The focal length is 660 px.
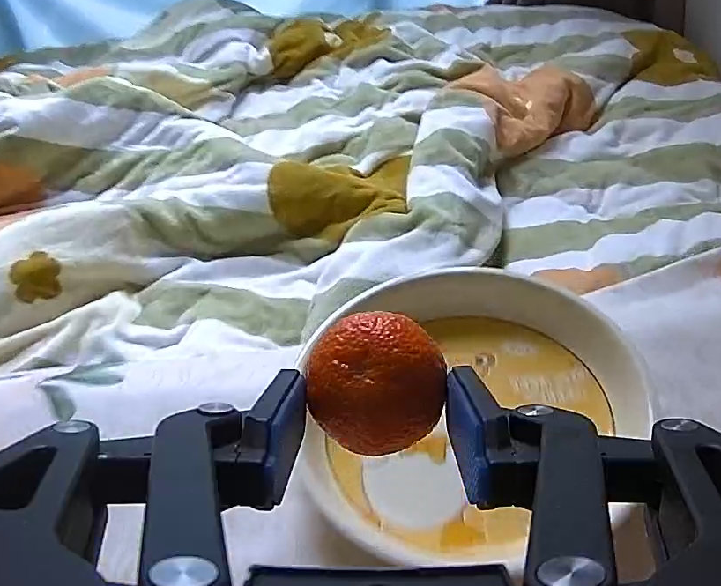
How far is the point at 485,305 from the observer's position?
40.2cm

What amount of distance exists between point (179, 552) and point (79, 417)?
1.134ft

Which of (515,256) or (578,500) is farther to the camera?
(515,256)

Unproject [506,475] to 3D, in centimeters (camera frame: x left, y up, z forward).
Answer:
(-2.4, -3.0, 10.4)

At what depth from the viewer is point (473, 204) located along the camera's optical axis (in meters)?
0.71

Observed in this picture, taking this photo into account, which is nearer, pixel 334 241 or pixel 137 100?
pixel 334 241

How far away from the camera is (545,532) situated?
73 mm

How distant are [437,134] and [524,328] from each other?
0.46m

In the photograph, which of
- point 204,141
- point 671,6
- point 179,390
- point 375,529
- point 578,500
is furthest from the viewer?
point 671,6

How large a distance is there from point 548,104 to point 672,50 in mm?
363

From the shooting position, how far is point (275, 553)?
31.2cm

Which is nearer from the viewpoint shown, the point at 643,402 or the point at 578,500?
the point at 578,500

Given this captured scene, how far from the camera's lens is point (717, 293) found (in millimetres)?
417

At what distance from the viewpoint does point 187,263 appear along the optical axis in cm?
74.2

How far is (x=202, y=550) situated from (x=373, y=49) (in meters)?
1.06

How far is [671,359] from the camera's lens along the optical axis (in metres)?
0.38

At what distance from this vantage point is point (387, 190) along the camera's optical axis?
0.77 metres

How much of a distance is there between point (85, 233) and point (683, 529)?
2.463 ft

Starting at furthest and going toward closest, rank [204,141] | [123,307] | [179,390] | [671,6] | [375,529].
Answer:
[671,6]
[204,141]
[123,307]
[179,390]
[375,529]

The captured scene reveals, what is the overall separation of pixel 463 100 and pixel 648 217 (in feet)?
0.99

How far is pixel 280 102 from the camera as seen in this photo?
100.6cm

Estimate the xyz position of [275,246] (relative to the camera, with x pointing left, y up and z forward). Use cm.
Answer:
(9.8, 5.3, 75.2)

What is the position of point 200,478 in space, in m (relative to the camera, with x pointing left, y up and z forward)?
(0.022, -0.026, 0.087)
